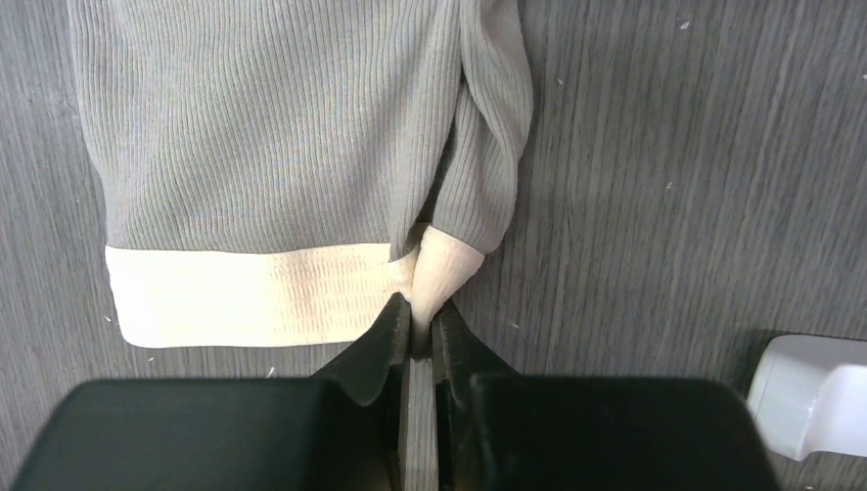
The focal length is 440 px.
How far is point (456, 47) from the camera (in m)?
0.122
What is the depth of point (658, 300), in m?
0.145
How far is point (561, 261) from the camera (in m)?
0.146
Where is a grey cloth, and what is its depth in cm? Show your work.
Position in the image: (275, 112)
Edge pixels: (84, 129), (528, 129)
Size in the image = 528 - 84 = 444 px
Actual size ~ 14.4 cm
Distance = focal length * actual size / size in the image = 440 * 14.4 / 444 = 14.3 cm
